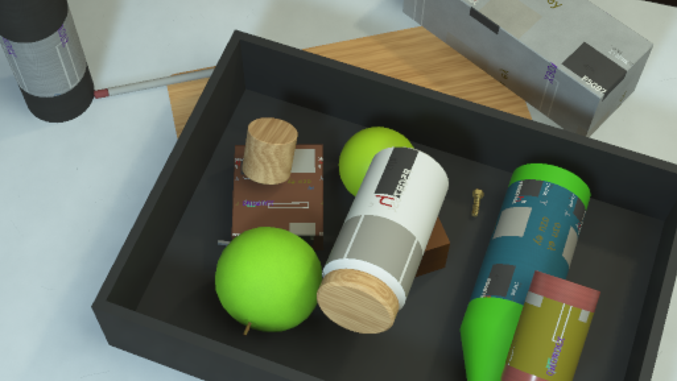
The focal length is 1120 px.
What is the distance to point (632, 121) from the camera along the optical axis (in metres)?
0.959

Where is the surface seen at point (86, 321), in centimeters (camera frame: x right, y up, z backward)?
(-19.5, -10.1, -86.8)

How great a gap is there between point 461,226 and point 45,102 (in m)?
0.357

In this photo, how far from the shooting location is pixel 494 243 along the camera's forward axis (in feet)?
2.779

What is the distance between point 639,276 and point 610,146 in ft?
0.353

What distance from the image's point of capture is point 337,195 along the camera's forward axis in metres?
0.918

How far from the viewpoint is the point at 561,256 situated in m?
0.835

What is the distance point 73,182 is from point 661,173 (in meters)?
0.469

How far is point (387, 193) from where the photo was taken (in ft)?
2.603

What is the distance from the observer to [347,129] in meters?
0.949

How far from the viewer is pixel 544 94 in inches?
37.00

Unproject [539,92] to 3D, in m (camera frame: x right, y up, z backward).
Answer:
(0.168, 0.082, -0.944)

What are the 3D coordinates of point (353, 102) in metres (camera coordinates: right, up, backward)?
(0.012, 0.073, -0.925)

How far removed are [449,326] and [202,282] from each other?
19.4cm

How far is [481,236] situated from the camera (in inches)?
35.49

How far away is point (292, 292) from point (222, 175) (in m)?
0.162

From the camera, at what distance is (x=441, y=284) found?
88.1 centimetres
